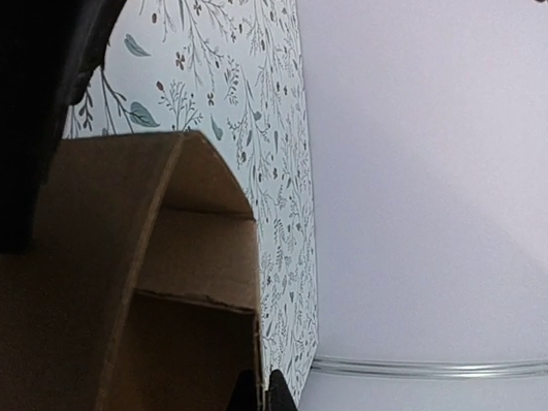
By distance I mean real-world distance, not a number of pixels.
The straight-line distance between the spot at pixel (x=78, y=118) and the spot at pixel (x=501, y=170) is 69.8 cm.
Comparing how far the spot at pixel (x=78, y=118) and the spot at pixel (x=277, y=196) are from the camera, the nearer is the spot at pixel (x=78, y=118).
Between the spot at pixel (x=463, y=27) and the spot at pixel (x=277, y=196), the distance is 47.2 cm.
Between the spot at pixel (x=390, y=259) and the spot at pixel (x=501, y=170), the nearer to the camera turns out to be the spot at pixel (x=501, y=170).
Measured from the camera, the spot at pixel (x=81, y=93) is 7.1 cm away.
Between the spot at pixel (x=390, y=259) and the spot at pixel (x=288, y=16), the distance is 52.0 cm.
